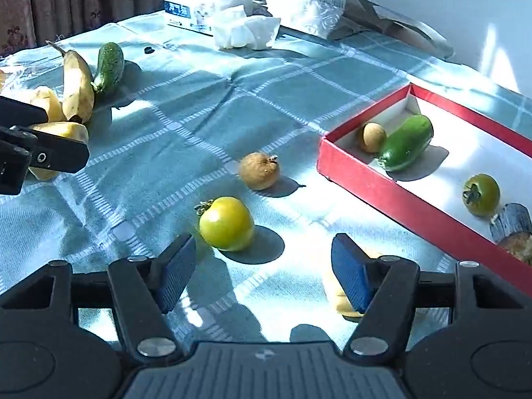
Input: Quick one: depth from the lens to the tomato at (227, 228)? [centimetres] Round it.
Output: 22
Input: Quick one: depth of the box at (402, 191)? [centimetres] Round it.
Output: 24
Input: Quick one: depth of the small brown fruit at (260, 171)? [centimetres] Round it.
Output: 27
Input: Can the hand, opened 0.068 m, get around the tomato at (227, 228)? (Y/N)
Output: Y.
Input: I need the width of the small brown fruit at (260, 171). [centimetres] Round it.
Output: 3
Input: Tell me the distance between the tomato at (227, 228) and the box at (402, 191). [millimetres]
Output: 124
